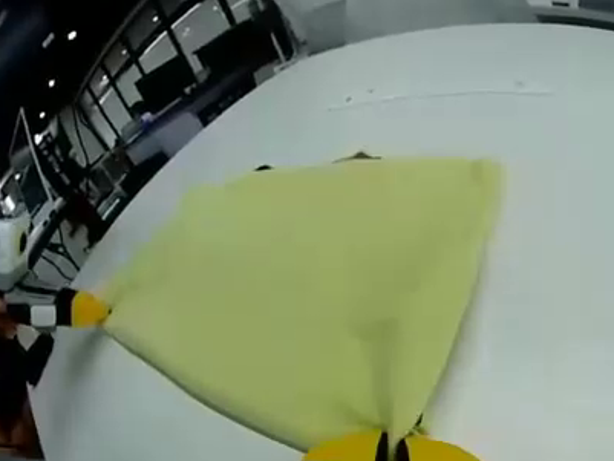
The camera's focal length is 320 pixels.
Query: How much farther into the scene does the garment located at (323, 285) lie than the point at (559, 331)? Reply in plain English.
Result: The garment located at (323, 285) sits deeper in the scene than the point at (559, 331), by 0.07 metres.
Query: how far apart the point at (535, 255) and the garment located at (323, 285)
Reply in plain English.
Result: The vector from the point at (535, 255) to the garment located at (323, 285) has a length of 0.12 metres.
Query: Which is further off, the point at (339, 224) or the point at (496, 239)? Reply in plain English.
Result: From the camera's viewpoint, the farther of the point at (339, 224) and the point at (496, 239) is the point at (339, 224).
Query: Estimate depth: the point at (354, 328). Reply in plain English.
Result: Judging by eye, the point at (354, 328) is 0.14 metres from the camera.
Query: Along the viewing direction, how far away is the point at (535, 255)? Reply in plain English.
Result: The point at (535, 255) is at a depth of 0.14 metres.
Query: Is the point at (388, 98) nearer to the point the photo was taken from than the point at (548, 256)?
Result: No
